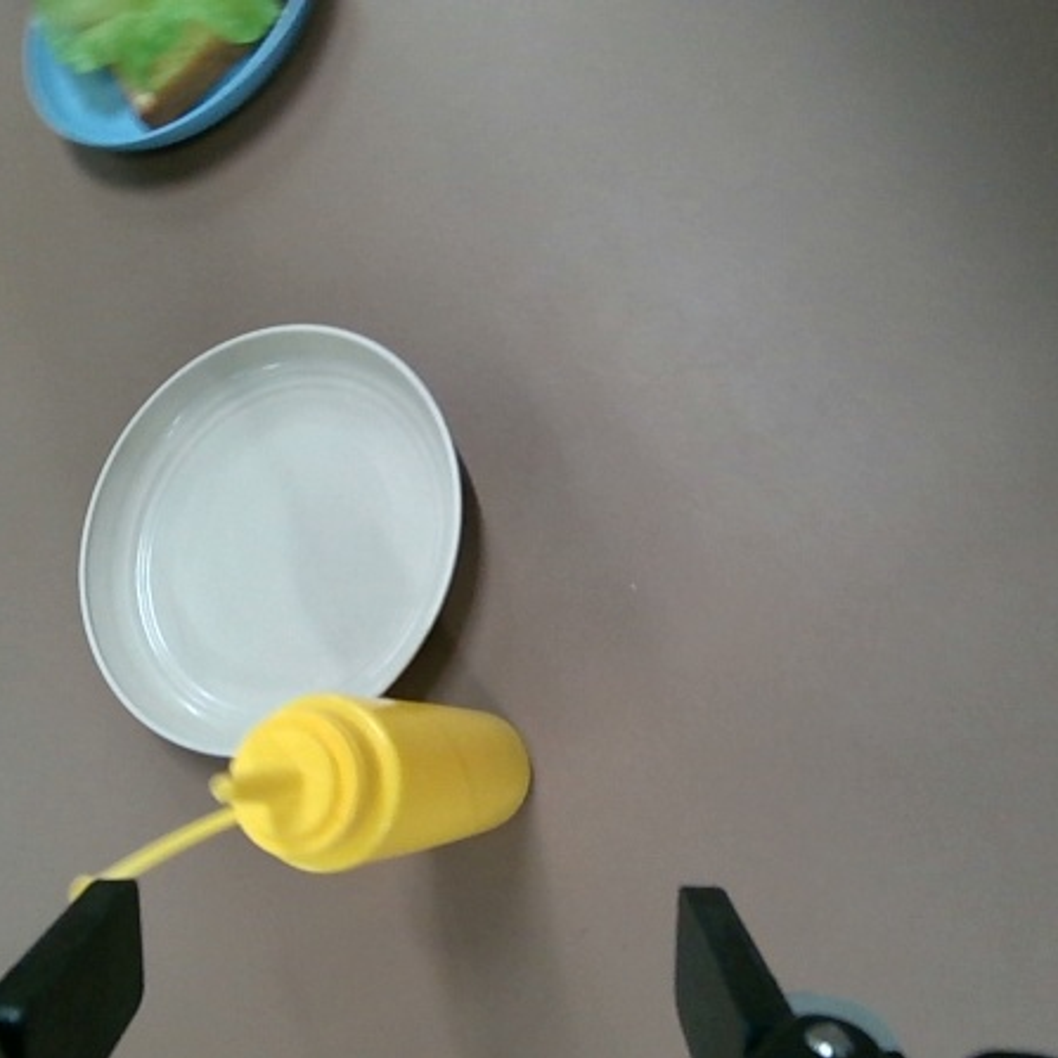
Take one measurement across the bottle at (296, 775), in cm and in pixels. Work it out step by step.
Physical size ≈ 4.4 cm
Opposite edges: (290, 704), (305, 871)
Size in pixels = √((305 - 290)² + (871 - 704)²) = 168 px
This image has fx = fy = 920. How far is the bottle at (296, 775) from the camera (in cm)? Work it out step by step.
Depth = focal length · physical size / size in pixels = 920 · 4.4 / 168 = 24.1 cm
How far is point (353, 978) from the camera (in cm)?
36.6
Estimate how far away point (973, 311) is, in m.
0.342
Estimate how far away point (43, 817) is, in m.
0.440
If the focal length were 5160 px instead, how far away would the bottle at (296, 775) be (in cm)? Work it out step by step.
Depth = focal length · physical size / size in pixels = 5160 · 4.4 / 168 = 135.1 cm
